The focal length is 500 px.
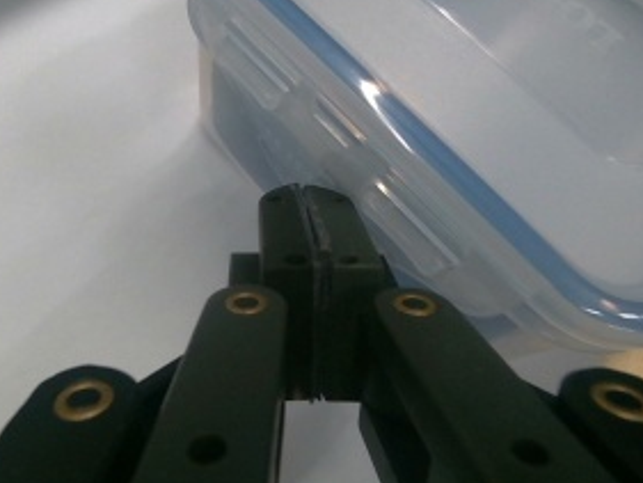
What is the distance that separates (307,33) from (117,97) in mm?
88

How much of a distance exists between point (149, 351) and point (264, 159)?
2.45 inches

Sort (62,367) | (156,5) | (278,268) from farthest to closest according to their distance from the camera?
(156,5), (62,367), (278,268)

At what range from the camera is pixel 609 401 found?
0.066 meters

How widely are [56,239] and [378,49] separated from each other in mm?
130

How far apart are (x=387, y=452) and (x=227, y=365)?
0.030 meters

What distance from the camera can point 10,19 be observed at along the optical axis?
0.157 metres

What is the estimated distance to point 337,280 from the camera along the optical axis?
86 millimetres

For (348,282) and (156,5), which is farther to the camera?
(156,5)

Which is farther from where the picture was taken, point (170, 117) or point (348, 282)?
point (170, 117)

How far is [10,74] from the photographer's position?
14.9 cm

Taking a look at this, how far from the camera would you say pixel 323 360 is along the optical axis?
3.40 inches

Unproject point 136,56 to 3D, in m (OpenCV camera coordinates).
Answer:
(-0.063, -0.063, 0.162)

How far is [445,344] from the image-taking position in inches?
2.80

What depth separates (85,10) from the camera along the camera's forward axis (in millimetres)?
165

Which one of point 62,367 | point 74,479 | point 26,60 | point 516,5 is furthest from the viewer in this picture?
point 516,5

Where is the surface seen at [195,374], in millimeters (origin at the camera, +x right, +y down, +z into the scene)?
(-16, 17, 62)

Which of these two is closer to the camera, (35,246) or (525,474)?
(525,474)

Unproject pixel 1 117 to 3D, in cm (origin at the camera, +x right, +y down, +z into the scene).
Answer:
(-9.8, -3.8, 14.2)

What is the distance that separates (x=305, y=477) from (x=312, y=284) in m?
0.062

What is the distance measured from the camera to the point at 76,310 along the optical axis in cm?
12.5

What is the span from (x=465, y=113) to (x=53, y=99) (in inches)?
5.50

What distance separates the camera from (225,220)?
145 millimetres
